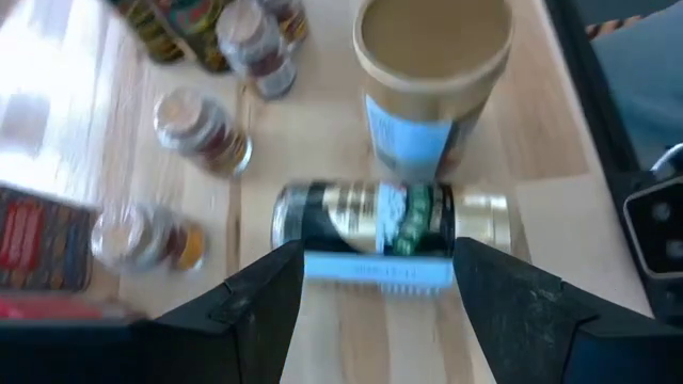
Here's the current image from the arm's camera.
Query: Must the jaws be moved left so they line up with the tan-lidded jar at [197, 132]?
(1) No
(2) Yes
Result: 2
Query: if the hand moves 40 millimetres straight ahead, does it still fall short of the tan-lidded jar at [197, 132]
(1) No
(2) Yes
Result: 2
